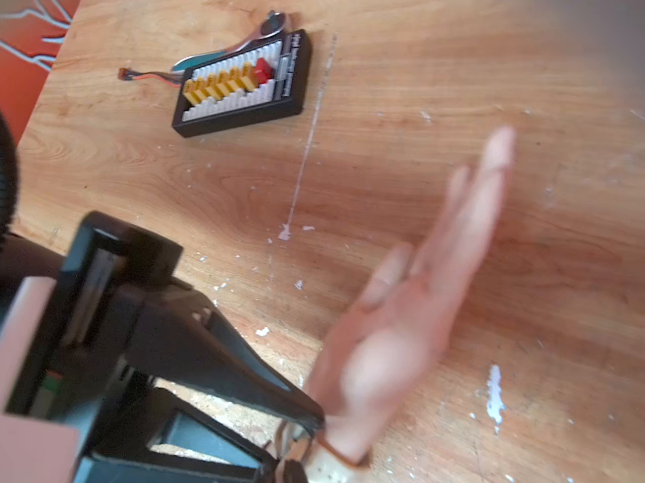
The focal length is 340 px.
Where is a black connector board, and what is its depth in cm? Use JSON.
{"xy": [249, 87], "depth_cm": 31.2}
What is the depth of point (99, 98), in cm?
48.0
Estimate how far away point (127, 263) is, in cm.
12.7
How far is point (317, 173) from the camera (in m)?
0.277
